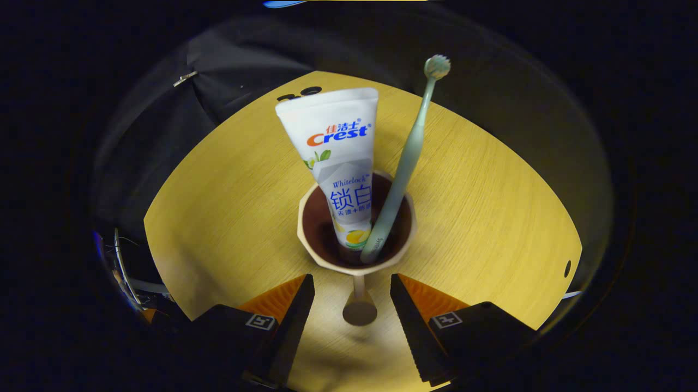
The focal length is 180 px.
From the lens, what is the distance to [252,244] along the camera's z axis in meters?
0.22

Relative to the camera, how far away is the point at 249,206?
250mm

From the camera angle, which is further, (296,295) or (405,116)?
(405,116)

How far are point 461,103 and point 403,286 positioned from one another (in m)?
0.43

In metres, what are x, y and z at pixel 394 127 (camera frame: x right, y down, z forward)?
(0.084, -0.155, 0.296)

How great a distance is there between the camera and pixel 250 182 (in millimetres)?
271

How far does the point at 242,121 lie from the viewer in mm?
360

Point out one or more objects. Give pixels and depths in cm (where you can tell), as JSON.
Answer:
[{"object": "cup", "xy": [322, 256]}, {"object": "toothpaste tube", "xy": [341, 163]}, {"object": "toothbrush", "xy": [406, 158]}, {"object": "bench", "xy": [491, 218], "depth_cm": 20.6}]

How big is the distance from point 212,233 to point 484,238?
0.44 metres

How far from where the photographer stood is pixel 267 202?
25.1 cm

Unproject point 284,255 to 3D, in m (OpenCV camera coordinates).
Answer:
(-0.088, 0.084, 0.215)

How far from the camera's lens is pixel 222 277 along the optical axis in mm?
203

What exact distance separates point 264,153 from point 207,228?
0.20 metres

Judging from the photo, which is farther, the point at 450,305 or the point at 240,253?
the point at 240,253

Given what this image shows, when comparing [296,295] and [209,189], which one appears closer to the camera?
[296,295]

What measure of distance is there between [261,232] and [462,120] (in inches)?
18.39

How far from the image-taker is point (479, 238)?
197 millimetres

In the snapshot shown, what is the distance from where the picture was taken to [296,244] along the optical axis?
22.1cm
